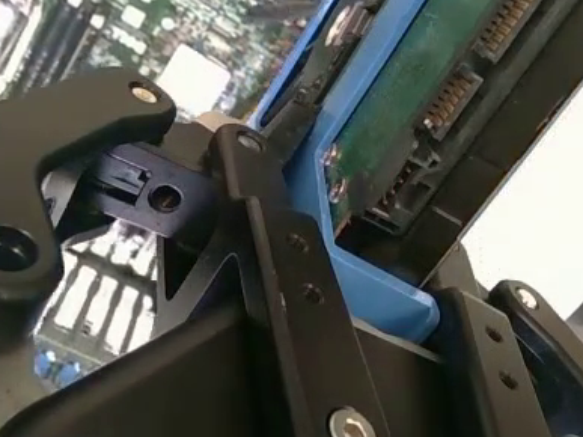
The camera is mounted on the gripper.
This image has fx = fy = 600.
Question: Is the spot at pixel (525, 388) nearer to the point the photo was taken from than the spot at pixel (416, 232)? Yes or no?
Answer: yes

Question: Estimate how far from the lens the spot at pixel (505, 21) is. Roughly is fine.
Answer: 10 cm

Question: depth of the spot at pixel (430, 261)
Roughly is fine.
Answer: 12 cm

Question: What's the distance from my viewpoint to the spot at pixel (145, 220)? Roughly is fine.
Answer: 11 cm

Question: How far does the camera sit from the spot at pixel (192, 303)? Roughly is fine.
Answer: 10 cm

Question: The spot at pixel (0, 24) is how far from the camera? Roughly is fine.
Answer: 44 cm

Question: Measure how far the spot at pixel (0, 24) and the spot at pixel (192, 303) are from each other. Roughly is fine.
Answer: 43 cm

